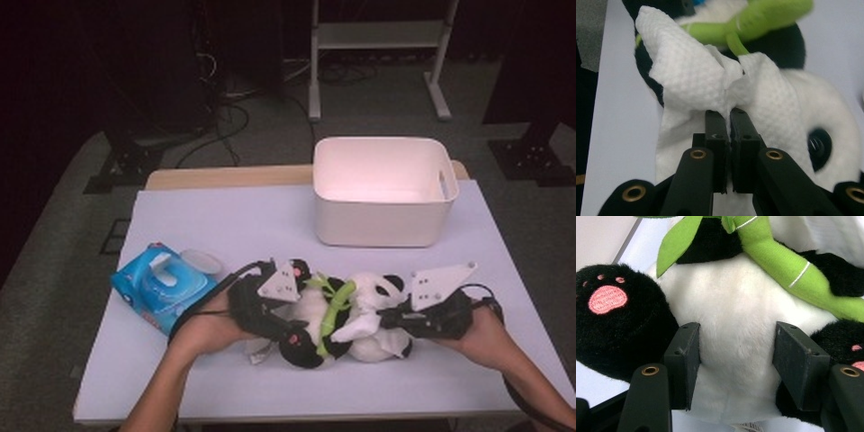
Q1. Tell me which of the point at (578,135) and the point at (676,51) sits nearer to the lens.
A1. point at (676,51)

Q2. Tell me which of the white tissue at (703,77) and the point at (818,105) sits nearer to the lens.
A2. white tissue at (703,77)

Q3. Tell me which of the point at (664,78) and the point at (595,121) sits nearer to the lens.
A3. point at (664,78)

Q4. Tell me which of the point at (641,116) and the point at (691,67) sits nearer to the lens.
A4. point at (691,67)

Q5. How long would a straight line from the point at (641,116) to the white tissue at (703,77) be, in centimetres? Number only.
A5. 13.6

Q6. How far apart, point to point, are the point at (664,78) and the point at (578,135), in centimetres? Number only.
A6. 25.7

